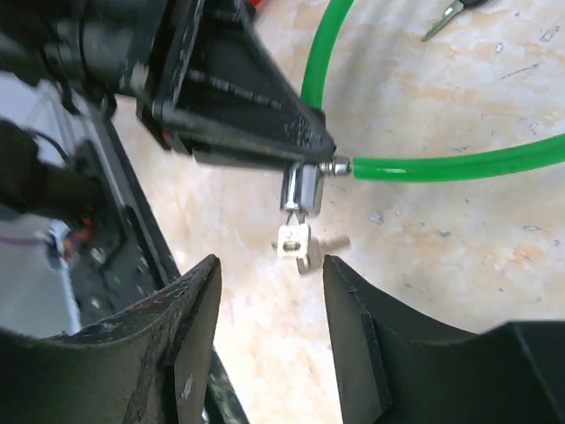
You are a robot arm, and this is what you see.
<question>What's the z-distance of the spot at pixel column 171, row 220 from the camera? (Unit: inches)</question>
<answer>approximately 13.7 in</answer>
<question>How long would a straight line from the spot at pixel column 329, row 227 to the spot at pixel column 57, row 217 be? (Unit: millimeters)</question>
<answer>approximately 318 mm</answer>
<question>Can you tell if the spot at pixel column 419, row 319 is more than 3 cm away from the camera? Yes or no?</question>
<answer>yes</answer>
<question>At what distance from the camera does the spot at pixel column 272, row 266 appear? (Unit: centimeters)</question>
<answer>approximately 27.0 cm</answer>
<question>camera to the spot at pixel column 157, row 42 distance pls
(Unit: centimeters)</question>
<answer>approximately 16.0 cm</answer>
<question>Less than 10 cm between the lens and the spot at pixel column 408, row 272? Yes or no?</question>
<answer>no</answer>
